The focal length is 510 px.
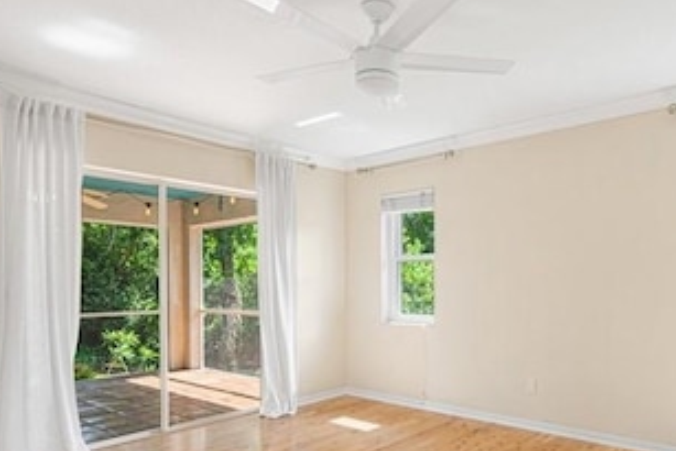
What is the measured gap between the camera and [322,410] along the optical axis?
16.1ft

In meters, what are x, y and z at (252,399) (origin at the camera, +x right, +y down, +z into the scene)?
(-0.81, 1.77, 5.13)

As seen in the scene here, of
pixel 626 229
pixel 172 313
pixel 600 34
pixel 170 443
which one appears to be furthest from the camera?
pixel 172 313

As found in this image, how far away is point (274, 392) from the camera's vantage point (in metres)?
4.77

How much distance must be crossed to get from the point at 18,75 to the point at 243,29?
1.74 m

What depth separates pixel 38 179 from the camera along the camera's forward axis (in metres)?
3.79

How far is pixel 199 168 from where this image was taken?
475 cm

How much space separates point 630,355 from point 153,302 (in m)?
3.84

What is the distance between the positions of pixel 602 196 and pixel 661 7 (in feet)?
5.21

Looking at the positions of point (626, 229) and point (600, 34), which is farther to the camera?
point (626, 229)

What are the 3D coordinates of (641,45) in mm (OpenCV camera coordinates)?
(1738, -1018, 2743)

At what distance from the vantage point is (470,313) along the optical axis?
14.7 feet

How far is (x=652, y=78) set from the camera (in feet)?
10.3

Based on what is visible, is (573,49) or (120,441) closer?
(573,49)

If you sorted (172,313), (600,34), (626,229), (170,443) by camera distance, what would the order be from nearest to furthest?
(600,34) < (626,229) < (170,443) < (172,313)

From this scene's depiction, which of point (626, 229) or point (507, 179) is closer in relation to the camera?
point (626, 229)

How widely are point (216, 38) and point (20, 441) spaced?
2.76m

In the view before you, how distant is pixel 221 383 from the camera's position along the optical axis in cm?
532

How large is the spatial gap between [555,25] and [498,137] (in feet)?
5.89

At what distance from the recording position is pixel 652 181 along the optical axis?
3.37m

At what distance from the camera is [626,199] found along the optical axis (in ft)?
11.5

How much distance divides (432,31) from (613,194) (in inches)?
75.4

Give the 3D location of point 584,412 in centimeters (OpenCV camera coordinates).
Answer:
(195, 147, 357)
